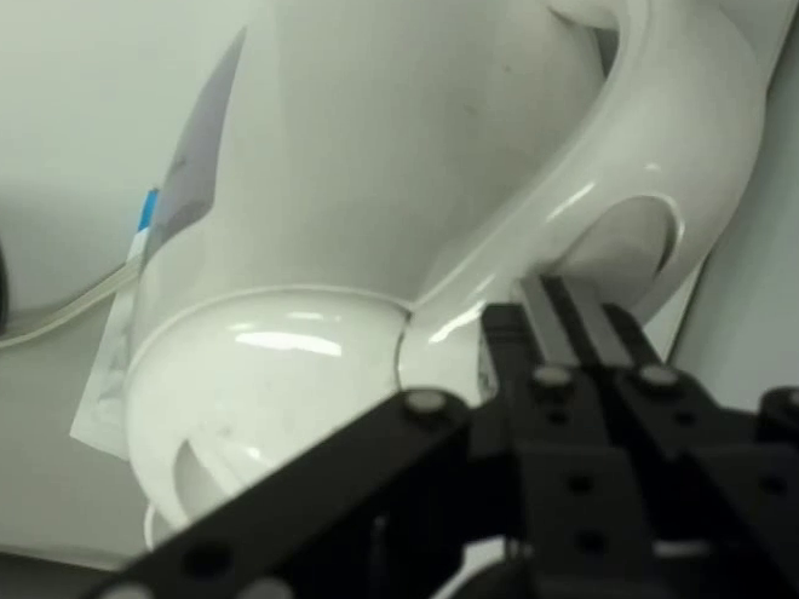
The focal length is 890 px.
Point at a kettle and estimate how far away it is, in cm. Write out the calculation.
Position in the image: (424, 157)
Opposite edges: (143, 270), (734, 25)
Apparent size = √((734 − 143)² + (270 − 25)²) = 640 px
Actual size ≈ 14.5 cm
Distance = focal length × actual size / apparent size = 890 × 14.5 / 640 = 20.2 cm
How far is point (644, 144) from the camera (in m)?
0.16
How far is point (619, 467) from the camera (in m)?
0.10
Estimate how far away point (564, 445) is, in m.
0.11
